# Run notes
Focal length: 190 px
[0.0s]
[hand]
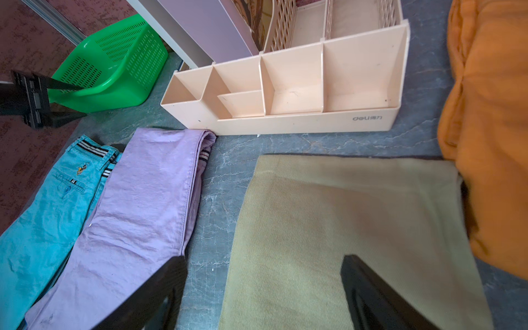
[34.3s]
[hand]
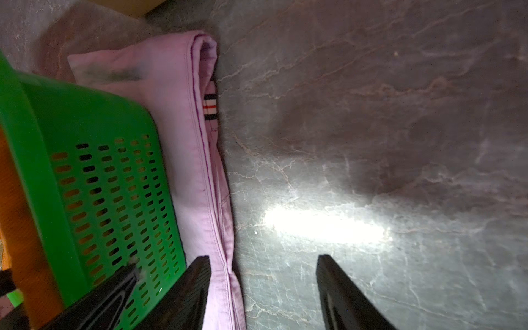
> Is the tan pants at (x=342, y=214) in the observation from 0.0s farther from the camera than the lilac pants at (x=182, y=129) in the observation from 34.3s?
Yep.
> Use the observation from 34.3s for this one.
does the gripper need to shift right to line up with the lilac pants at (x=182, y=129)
Nope.
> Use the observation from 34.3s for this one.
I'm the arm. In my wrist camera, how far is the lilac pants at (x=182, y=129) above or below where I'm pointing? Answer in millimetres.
Up: 44 mm.
